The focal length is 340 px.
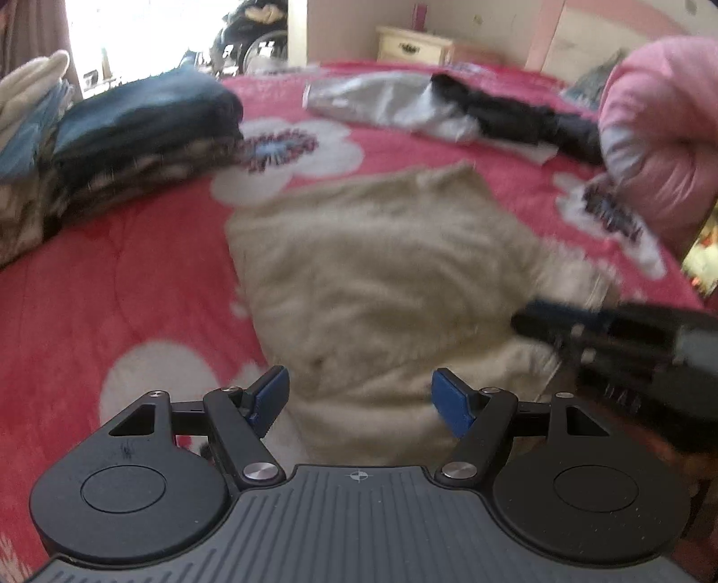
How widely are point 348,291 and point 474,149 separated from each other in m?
0.372

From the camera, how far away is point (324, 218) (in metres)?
0.225

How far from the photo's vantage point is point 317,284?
20.3cm

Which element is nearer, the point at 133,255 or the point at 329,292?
the point at 329,292

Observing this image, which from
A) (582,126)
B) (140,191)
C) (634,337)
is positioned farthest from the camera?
(582,126)

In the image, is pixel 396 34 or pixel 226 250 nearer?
pixel 226 250

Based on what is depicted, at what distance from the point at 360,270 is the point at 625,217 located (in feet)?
1.422

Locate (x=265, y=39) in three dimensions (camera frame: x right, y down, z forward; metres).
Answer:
(-0.600, -1.596, 1.575)

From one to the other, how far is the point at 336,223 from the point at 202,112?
246mm

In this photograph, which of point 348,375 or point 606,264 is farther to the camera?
point 606,264

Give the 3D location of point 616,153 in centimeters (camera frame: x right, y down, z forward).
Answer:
(37.5, -21.0, 35.4)

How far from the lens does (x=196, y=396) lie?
0.615 ft

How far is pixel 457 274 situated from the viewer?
20.0cm

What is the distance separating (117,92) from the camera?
32.1 centimetres

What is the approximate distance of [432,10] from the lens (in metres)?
1.348

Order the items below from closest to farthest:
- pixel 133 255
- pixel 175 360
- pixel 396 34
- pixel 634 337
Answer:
pixel 634 337 → pixel 175 360 → pixel 133 255 → pixel 396 34

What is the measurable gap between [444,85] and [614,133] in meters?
0.306

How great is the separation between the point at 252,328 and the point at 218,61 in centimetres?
232.4

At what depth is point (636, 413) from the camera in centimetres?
9.9

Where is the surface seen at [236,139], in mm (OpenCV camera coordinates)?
(-155, -193, 364)

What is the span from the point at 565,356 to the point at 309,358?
5.75 inches

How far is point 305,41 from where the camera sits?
1.401m

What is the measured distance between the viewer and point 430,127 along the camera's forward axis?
18.06 inches
